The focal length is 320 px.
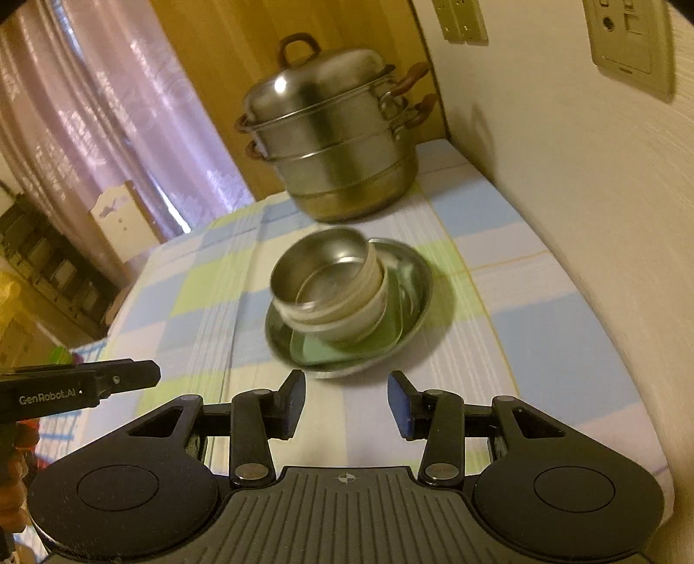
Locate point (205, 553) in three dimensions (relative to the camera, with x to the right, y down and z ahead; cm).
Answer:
(-2.1, 3.8, 3.4)

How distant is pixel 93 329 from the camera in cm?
178.8

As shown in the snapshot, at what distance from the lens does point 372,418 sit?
0.310 metres

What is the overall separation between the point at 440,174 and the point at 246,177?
46.7 centimetres

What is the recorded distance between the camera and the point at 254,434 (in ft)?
0.235

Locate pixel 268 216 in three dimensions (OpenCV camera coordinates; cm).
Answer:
(-17.6, -18.8, 70.2)

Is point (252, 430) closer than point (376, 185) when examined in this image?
Yes

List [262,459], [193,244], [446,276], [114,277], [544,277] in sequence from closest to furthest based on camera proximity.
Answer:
[262,459], [544,277], [446,276], [193,244], [114,277]

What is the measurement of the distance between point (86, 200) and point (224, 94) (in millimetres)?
1641

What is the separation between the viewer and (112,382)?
0.156 meters

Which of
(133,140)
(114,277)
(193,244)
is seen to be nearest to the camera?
(193,244)

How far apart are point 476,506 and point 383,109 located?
504 millimetres

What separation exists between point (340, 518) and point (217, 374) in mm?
430

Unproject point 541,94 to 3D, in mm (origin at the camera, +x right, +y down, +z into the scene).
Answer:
(212, -223, 252)

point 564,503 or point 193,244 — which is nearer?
point 564,503

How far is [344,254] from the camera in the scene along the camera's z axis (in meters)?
0.374

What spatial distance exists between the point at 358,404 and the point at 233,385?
18.1cm

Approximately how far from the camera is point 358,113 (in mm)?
422

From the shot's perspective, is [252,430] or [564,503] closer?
[564,503]

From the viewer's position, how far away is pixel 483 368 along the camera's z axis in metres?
0.302

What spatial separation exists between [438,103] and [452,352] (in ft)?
1.990

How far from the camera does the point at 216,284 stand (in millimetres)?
589

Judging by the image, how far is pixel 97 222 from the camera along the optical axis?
4.408ft
